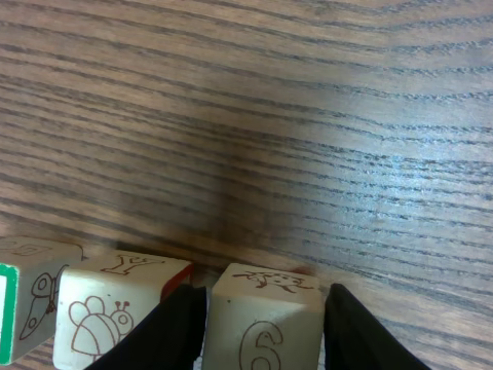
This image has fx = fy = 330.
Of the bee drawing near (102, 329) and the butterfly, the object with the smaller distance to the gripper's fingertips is the bee drawing.
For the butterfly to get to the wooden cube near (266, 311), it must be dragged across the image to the right.
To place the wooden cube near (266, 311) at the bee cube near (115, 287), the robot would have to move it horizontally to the left in the image.
